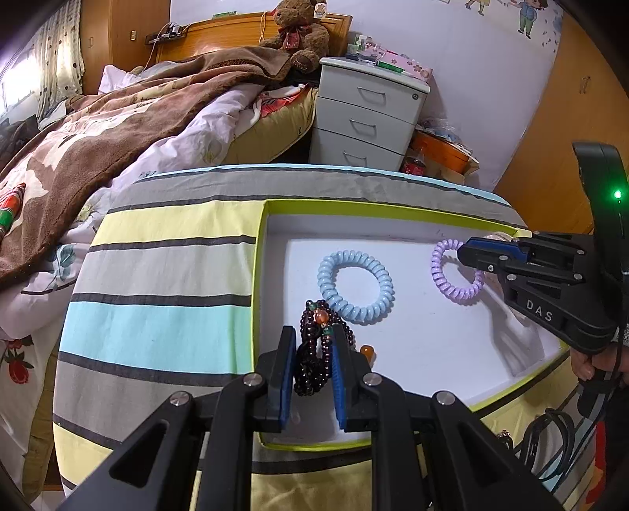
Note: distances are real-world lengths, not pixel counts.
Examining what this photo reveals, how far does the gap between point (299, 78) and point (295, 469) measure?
109.6 cm

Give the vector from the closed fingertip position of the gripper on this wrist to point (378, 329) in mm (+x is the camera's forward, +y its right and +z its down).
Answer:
(18, 44, 3)

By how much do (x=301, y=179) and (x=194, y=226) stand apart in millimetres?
116

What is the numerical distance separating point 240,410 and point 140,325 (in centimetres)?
11.5

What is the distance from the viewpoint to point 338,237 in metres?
0.189

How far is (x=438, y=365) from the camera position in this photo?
0.137 metres

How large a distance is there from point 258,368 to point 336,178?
0.212 metres

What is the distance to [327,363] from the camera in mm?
112

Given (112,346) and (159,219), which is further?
(159,219)

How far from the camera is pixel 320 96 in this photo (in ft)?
2.417

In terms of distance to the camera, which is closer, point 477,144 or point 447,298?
point 447,298

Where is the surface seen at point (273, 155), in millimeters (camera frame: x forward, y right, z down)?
(730, -126, -382)

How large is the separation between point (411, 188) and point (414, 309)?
163 mm

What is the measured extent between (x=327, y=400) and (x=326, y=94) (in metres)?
0.945

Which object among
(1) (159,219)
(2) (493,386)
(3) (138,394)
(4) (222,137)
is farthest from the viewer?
(4) (222,137)

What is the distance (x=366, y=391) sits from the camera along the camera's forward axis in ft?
0.237

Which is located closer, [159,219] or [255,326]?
[255,326]

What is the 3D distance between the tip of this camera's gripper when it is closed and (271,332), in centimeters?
2.4

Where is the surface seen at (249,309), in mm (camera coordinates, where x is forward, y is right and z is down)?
(147, -39, 24)

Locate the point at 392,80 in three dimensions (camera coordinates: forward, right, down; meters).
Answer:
(0.601, 0.279, -0.649)

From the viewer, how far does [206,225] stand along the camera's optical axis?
183 millimetres

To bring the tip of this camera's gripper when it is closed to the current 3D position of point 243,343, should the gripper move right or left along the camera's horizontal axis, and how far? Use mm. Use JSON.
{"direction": "left", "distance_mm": 39}

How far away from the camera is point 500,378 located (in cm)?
13.3

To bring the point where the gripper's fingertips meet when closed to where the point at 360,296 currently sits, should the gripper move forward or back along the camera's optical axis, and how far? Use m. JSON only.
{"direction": "forward", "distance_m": 0.030}

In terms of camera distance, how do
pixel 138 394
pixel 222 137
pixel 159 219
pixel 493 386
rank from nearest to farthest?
pixel 138 394
pixel 493 386
pixel 159 219
pixel 222 137

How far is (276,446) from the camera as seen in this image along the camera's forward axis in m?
0.078

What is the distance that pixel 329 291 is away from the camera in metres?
0.154
